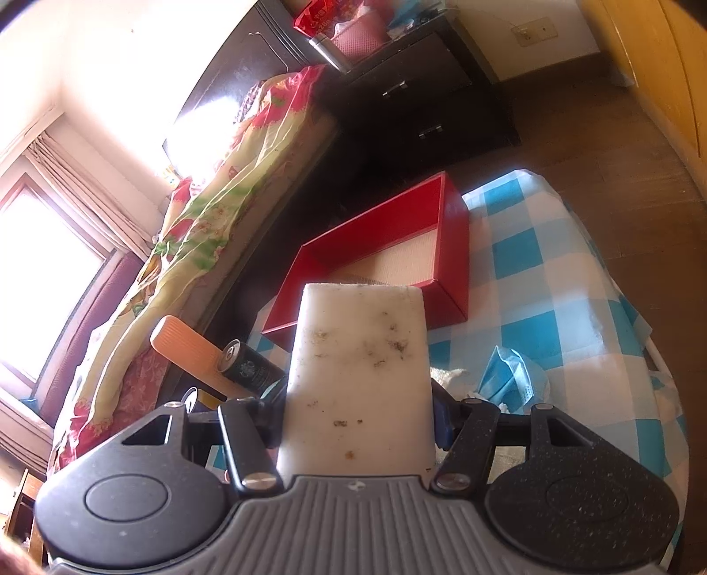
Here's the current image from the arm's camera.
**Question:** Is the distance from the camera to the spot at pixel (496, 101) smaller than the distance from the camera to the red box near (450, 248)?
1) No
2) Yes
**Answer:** 1

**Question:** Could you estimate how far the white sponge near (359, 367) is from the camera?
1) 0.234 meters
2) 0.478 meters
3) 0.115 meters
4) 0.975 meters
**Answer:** 3

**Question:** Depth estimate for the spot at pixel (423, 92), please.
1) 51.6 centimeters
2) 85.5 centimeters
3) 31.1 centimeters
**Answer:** 2

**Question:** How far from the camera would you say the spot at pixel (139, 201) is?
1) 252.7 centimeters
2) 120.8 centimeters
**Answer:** 1

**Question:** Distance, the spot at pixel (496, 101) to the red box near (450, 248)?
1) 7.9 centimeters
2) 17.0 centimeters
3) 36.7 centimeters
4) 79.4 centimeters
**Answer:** 4

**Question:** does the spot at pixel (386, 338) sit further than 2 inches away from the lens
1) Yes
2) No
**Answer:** 1

